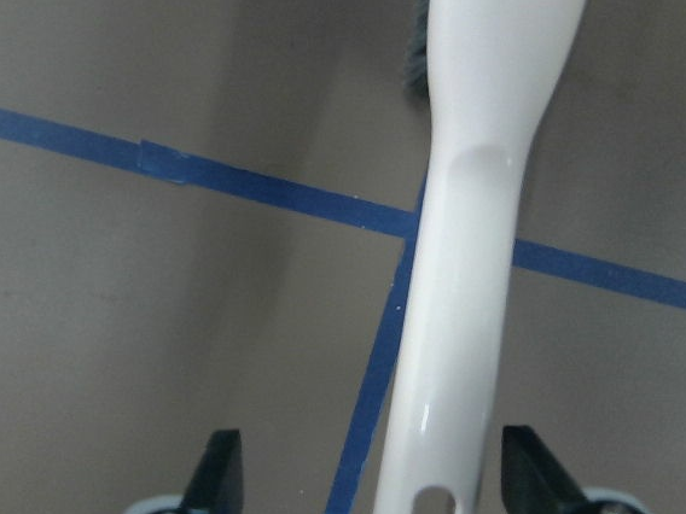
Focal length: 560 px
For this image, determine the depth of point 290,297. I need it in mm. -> 202 mm
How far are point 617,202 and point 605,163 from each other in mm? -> 15 mm
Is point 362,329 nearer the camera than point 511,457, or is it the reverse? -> point 511,457
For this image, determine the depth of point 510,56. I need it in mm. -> 132 mm
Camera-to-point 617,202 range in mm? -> 198 mm
